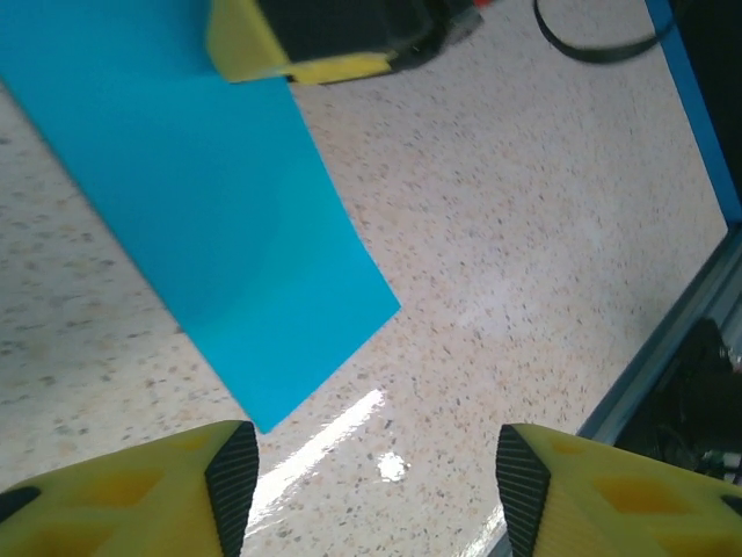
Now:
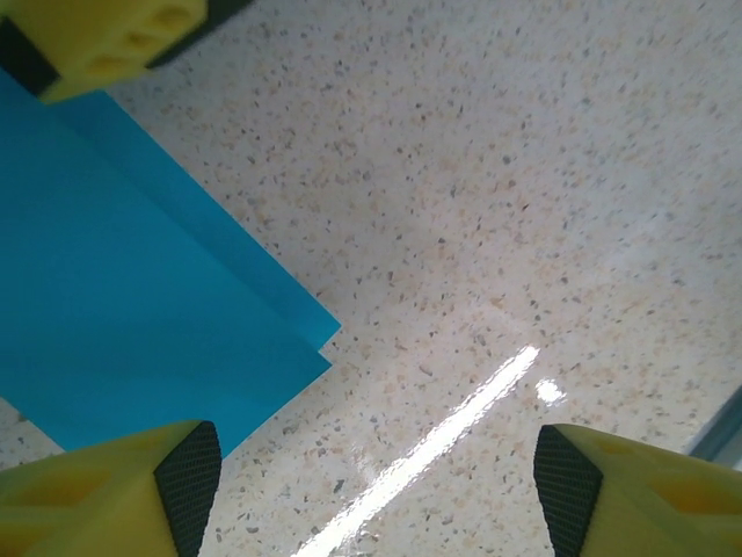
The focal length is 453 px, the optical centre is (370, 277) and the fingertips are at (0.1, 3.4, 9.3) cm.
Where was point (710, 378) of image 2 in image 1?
[591, 387]
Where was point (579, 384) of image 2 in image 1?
[528, 377]
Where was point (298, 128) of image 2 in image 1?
[390, 165]
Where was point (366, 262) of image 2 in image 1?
[420, 267]
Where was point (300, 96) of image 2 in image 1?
[393, 145]
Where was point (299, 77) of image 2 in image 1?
[393, 132]
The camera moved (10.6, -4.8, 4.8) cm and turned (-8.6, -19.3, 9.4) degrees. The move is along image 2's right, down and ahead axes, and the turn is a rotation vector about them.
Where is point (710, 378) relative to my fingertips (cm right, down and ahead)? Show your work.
In image 1: (591, 387)
Lens distortion: small
With the camera's turn undone = (591, 387) rotated by (8.6, 19.3, -9.4) degrees = (834, 276)
Disparity in x = 834 − 710 = 124 px
Pixels from centre = 834 − 370 = 464 px
Depth = (focal length × move right − pixels from centre × move ahead) / disparity = (453 × 10.6 − 464 × 4.8) / 124 = (4801.8 − 2227.2) / 124 = 2574.6 / 124 = 20.8 cm
Right of the camera ≈ 15.8 cm
Down from the camera ≈ 4.7 cm
Offset = (right, down, depth) − fingertips = (15.8, 4.7, 20.8) − (0.1, 3.4, 9.3) = (15.7, 1.3, 11.5) cm
If I closed now, would that point be between the fingertips? no
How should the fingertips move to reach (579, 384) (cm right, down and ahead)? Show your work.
In image 1: (528, 377)
Lens distortion: small
With the camera's turn undone = (528, 377) rotated by (8.6, 19.3, -9.4) degrees = (737, 274)
Disparity in x = 737 − 579 = 158 px
Pixels from centre = 737 − 370 = 367 px
Depth = (focal length × move right − pixels from centre × move ahead) / disparity = (453 × 10.6 − 367 × 4.8) / 158 = (4801.8 − 1761.6) / 158 = 3040.2 / 158 = 19.2 cm
Right of the camera = (x − centre x) × depth / focal length = (579 − 370) × 19.2 / 453 = 8.9 cm
Down from the camera = (y − centre y) × depth / focal length = (384 − 277) × 19.2 / 453 = 4.5 cm
Offset = (right, down, depth) − fingertips = (8.9, 4.5, 19.2) − (0.1, 3.4, 9.3) = (8.8, 1.1, 9.9) cm
If I closed now, would that point be between the fingertips? no
